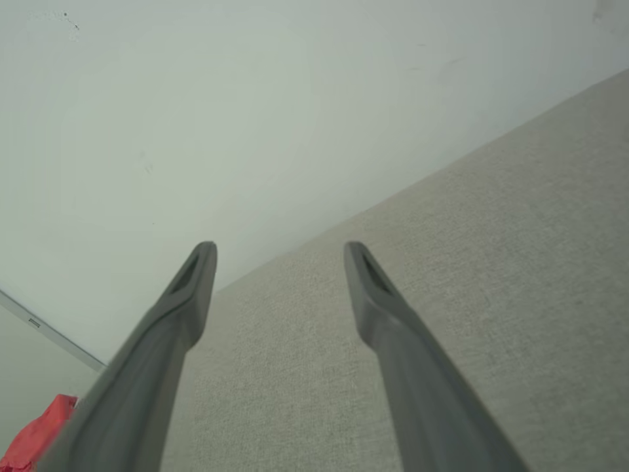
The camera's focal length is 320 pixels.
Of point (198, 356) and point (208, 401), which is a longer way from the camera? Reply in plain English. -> In terms of distance to the camera, between point (198, 356) and point (208, 401) the larger belongs to point (198, 356).
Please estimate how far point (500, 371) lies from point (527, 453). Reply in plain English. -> Point (527, 453) lies at a distance from point (500, 371) of about 1.8 inches.
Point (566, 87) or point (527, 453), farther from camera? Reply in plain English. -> Between point (566, 87) and point (527, 453), the greater distance from the camera belongs to point (566, 87).
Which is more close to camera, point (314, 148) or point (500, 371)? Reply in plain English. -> Looking at point (314, 148) and point (500, 371), the camera sits closer to point (500, 371).
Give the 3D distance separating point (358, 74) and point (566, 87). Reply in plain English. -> The distance separating point (358, 74) and point (566, 87) is roughly 12.4 inches.
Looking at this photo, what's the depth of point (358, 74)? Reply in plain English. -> Looking through the camera, point (358, 74) is about 20.3 inches away.
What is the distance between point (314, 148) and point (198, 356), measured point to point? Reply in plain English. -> The vector from point (314, 148) to point (198, 356) has a length of 15.5 inches.
